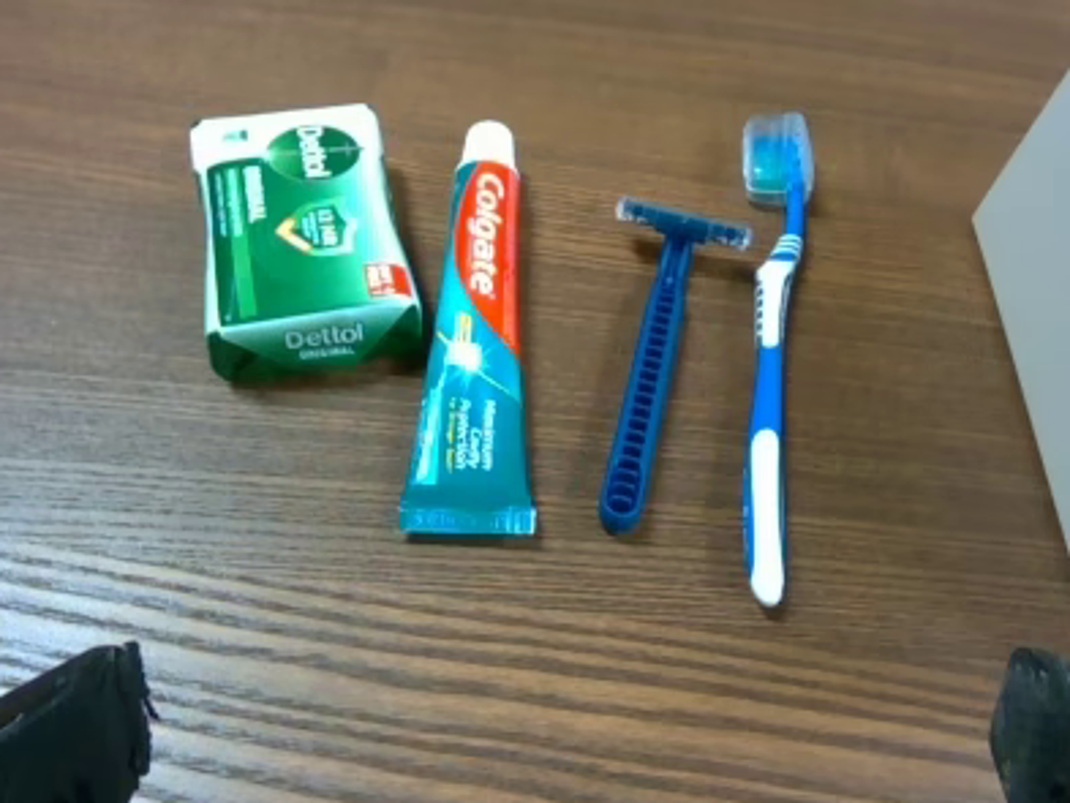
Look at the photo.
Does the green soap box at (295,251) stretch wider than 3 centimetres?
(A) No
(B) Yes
B
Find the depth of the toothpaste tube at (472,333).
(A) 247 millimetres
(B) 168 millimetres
A
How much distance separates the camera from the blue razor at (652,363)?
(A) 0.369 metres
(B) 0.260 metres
B
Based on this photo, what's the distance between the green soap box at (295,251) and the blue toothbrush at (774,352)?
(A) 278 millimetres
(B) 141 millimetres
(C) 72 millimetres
B
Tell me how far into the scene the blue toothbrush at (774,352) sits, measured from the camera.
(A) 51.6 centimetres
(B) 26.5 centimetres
B
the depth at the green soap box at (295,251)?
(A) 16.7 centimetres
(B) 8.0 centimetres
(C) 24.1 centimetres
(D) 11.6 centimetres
C
